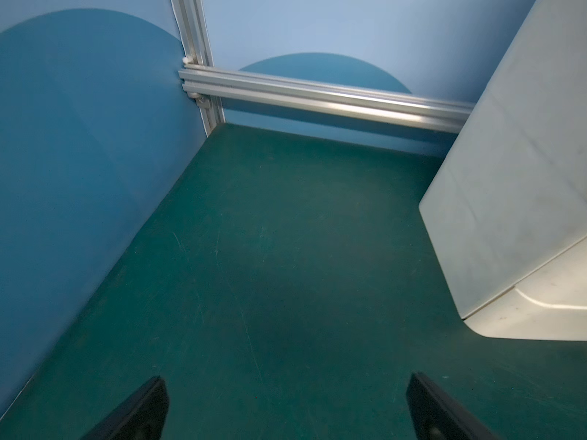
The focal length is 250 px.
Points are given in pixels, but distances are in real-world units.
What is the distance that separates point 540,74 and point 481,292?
0.574 ft

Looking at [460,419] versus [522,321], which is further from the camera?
[522,321]

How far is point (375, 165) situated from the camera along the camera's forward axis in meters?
0.411

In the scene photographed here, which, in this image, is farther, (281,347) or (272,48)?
(272,48)

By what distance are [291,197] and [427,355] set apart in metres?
0.242

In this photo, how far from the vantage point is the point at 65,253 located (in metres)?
0.281

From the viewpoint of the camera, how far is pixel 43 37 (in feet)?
0.792

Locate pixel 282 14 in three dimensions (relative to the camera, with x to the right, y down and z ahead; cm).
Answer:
(-1.7, -28.6, 38.1)

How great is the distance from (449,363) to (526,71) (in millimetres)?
246

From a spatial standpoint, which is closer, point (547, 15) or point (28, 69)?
point (547, 15)

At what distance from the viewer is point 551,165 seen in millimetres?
182

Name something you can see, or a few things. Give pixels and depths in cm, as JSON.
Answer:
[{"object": "mat", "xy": [283, 248], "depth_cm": 31.3}]

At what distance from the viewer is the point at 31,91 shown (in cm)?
23.7

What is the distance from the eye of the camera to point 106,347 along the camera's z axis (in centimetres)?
24.3

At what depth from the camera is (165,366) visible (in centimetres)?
23.3

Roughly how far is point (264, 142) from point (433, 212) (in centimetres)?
28.8

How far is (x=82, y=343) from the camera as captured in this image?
9.65 inches

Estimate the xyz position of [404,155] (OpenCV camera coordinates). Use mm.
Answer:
(188, -100, 426)
